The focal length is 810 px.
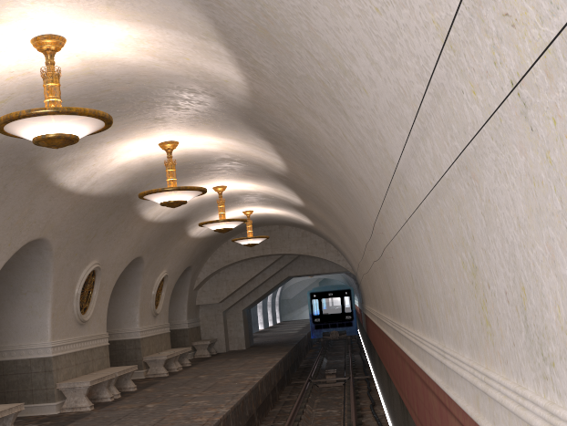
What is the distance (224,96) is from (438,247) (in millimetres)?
4872

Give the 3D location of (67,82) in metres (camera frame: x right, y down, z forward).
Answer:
(-2.22, -1.34, 8.23)

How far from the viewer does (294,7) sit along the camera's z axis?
401 centimetres

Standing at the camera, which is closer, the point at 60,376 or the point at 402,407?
the point at 402,407

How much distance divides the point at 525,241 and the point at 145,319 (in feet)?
61.0

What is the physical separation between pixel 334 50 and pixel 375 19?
1.10 m

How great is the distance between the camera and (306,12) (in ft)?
12.7

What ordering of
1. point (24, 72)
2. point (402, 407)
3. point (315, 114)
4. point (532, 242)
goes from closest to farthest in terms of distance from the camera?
point (532, 242)
point (315, 114)
point (24, 72)
point (402, 407)

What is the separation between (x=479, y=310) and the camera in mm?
3137

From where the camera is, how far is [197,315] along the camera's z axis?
27.2 m

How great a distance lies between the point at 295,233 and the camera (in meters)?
26.0

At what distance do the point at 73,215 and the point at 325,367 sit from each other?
20229mm

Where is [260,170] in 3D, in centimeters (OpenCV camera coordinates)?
(-40, -72, 1378)

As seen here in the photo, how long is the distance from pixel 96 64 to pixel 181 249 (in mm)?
14070

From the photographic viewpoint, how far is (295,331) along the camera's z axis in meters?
40.2

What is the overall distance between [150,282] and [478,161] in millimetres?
18235

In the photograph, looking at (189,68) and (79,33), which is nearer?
(79,33)

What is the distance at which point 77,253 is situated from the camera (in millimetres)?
14041

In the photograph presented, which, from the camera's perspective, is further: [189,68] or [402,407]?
[402,407]

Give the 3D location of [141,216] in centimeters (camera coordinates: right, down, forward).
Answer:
(-284, 7, 1605)

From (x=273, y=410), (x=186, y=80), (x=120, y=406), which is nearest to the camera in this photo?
(x=186, y=80)

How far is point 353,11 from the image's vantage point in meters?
3.11

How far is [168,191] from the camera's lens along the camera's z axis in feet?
36.9
